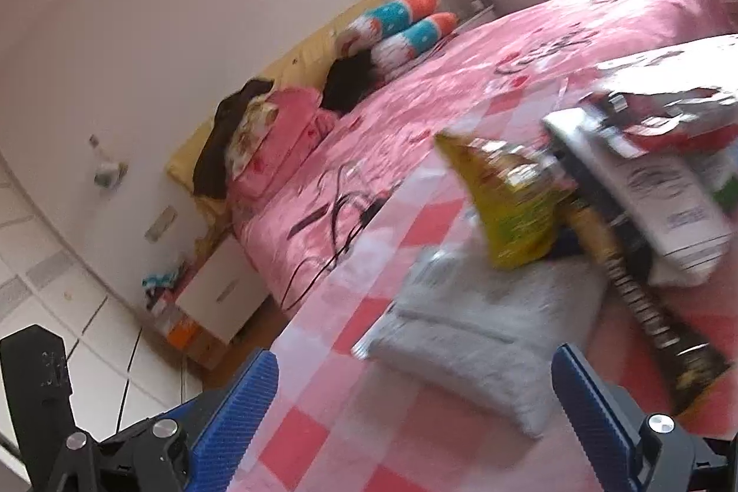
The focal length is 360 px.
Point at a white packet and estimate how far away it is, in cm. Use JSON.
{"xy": [669, 202], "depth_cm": 14.0}
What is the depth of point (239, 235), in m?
1.675
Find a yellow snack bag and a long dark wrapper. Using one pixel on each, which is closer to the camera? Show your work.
Yellow snack bag: pixel (509, 202), depth ≈ 20.9 cm
Long dark wrapper: pixel (651, 315), depth ≈ 12.8 cm
Depths: 12.8 < 20.9
Closer to the camera: long dark wrapper
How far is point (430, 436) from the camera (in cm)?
17.8
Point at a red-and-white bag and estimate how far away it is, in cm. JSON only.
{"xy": [675, 119], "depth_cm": 14.6}
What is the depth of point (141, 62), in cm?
150.2
